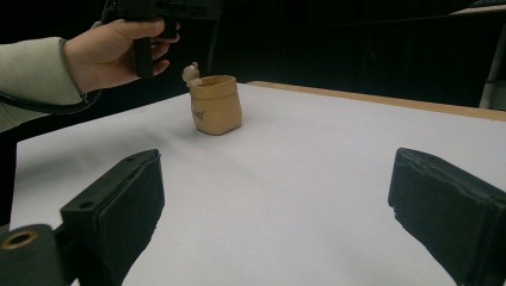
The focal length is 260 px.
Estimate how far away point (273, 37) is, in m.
1.329
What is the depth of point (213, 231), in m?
0.215
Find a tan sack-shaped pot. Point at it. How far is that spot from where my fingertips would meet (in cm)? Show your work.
Where the fingertips would meet: at (273, 157), depth ≈ 11.2 cm
Tan sack-shaped pot: at (216, 111), depth ≈ 38.4 cm
Ahead = object depth - fingertip depth = 38.4 - 11.2 = 27.2 cm
Right of the fingertips ≈ -6.2 cm
Down from the fingertips ≈ -5.3 cm
Distance = √(ahead² + right² + down²) = √(27.2² + (-6.2)² + (-5.3)²) = 28.4 cm
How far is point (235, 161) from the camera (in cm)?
32.0
